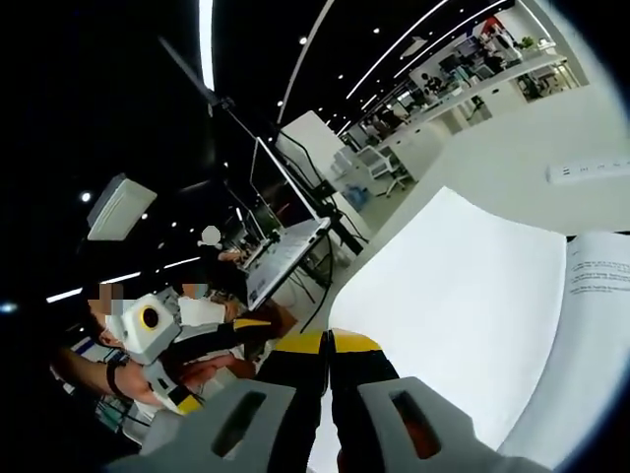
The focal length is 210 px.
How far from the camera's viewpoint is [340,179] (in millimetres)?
4212

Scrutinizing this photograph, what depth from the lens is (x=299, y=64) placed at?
7.945ft

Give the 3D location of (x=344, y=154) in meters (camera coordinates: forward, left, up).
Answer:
(3.544, -0.375, 1.571)

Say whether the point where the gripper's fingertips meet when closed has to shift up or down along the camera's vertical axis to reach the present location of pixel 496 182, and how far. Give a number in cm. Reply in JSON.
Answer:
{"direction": "up", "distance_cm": 17.5}

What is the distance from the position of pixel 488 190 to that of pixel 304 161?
4.35m

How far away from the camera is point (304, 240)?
45.1 cm

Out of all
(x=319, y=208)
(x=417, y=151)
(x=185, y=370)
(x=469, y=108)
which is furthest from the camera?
(x=469, y=108)

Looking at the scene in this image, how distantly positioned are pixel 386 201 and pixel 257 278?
2.94 metres

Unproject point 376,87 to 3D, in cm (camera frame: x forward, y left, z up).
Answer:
(423.0, -138.8, 401.3)

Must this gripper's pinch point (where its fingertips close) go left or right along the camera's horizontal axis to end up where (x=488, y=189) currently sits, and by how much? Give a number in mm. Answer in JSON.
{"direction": "right", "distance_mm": 316}

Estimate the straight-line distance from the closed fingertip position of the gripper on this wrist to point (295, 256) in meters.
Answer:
0.31

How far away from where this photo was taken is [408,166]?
261.1 cm

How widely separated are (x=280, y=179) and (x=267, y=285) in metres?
0.24

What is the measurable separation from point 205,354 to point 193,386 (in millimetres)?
51

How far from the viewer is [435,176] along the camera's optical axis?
1.812 ft

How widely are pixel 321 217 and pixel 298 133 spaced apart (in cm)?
442.7

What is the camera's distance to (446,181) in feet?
1.55

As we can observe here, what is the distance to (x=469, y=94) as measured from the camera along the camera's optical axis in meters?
1.46

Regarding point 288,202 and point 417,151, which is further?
point 417,151

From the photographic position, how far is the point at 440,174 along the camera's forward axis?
1.751ft

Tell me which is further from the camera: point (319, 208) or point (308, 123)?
point (308, 123)

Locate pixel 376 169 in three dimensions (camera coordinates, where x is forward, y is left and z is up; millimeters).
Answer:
(3112, -847, 1128)

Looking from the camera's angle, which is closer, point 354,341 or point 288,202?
point 354,341

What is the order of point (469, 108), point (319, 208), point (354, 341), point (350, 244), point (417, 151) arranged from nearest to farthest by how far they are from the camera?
point (354, 341) → point (319, 208) → point (350, 244) → point (417, 151) → point (469, 108)

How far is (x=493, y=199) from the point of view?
0.27m

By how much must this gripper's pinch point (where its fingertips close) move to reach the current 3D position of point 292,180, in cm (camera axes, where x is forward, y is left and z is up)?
(30.0, 6.9, 18.9)

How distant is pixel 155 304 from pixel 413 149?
2.81 meters
